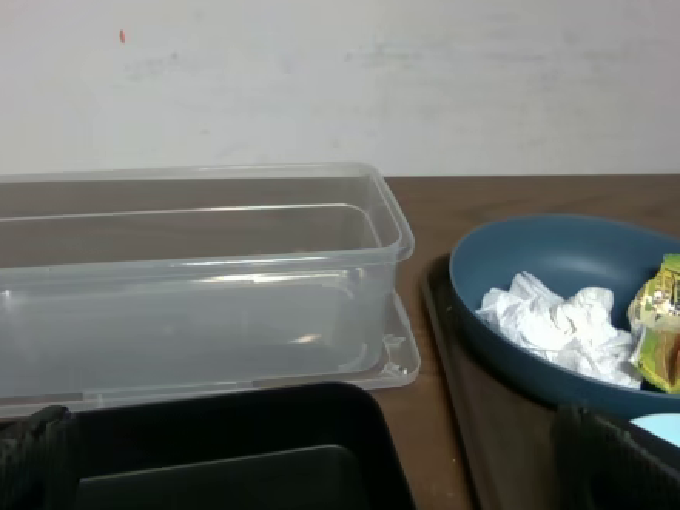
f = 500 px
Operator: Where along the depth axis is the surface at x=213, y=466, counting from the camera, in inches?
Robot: 10.6 inches.
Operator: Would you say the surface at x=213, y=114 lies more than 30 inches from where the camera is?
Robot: Nope.
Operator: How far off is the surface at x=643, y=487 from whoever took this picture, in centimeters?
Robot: 6.9 centimeters.
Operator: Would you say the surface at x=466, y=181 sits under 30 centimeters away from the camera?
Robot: Nope.
